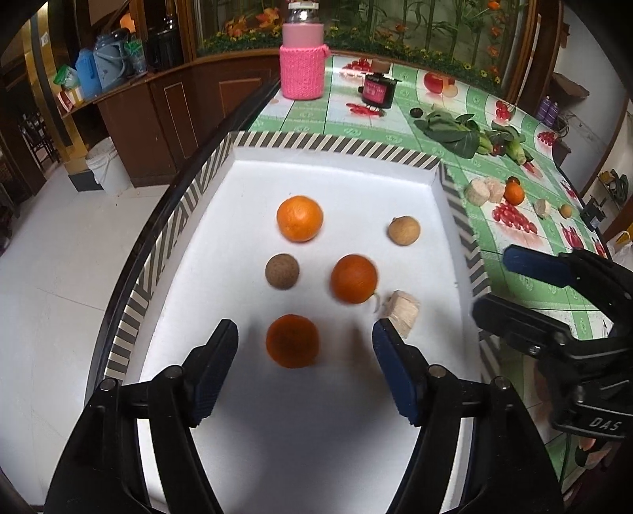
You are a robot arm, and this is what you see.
| which nearer the spot at pixel (x=424, y=366) vs the spot at pixel (x=189, y=139) | The spot at pixel (x=424, y=366) |
| the spot at pixel (x=218, y=216) depth | 200mm |
| the spot at pixel (x=362, y=161) depth estimate | 227mm |
| range to the spot at pixel (x=448, y=91) | 396mm |
| camera-to-spot at pixel (x=247, y=77) distance | 949mm |
| the spot at pixel (x=124, y=314) z distance from camera | 110mm |
| the spot at pixel (x=448, y=91) to the spot at pixel (x=189, y=139) dist | 1338mm |
